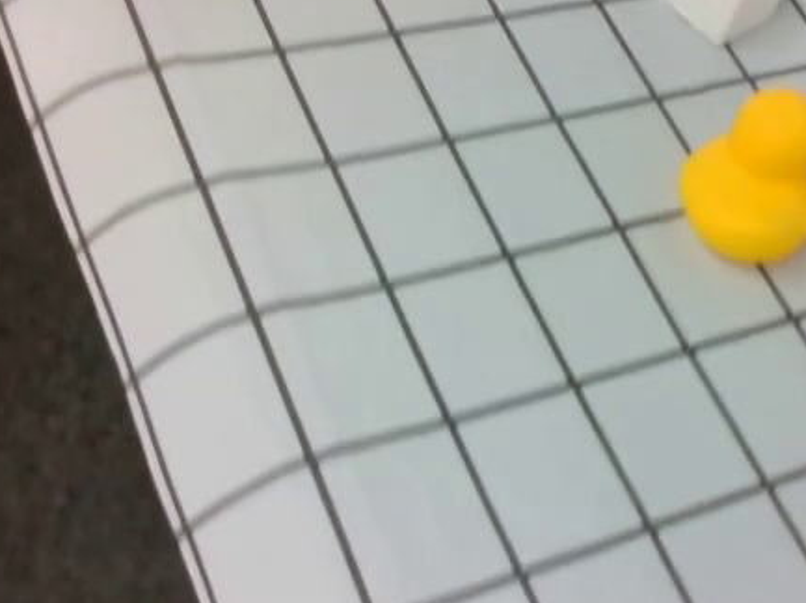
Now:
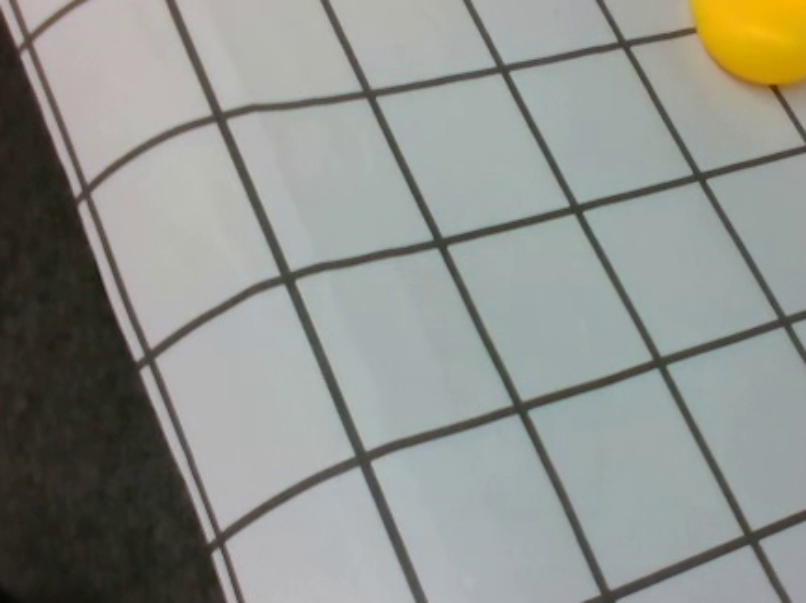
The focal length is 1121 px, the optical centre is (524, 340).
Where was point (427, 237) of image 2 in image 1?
[437, 415]
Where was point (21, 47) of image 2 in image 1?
[77, 249]
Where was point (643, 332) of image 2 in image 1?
[634, 498]
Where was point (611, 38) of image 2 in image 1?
[608, 223]
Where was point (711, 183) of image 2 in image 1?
[700, 356]
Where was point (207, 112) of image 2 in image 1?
[241, 307]
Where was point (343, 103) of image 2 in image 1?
[364, 297]
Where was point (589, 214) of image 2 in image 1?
[586, 390]
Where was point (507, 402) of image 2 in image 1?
[508, 568]
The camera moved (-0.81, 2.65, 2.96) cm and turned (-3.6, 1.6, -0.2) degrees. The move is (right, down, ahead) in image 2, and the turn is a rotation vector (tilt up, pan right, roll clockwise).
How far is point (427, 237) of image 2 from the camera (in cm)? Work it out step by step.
In image 1: (437, 415)
Lens distortion: small
Without the rotation = (437, 415) rotated by (3.6, -1.6, 0.2) degrees = (406, 344)
Disparity in y = 344 - 237 = 107 px
Pixels from centre = 344 - 340 = 4 px
Depth = (focal length · move down - pixels from centre · move ahead) / disparity = (1121 · 2.65 - 4 · 2.96) / 107 = (2970.65 - 11.84) / 107 = 2958.81 / 107 = 27.7 cm
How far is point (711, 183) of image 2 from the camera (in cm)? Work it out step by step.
In image 1: (700, 356)
Lens distortion: small
Without the rotation = (700, 356) rotated by (3.6, -1.6, 0.2) degrees = (668, 286)
Disparity in y = 286 - 183 = 103 px
Pixels from centre = 286 - 340 = -54 px
Depth = (focal length · move down - pixels from centre · move ahead) / disparity = (1121 · 2.65 - (-54) · 2.96) / 103 = (2970.65 - (-159.84)) / 103 = 3130.49 / 103 = 30.4 cm
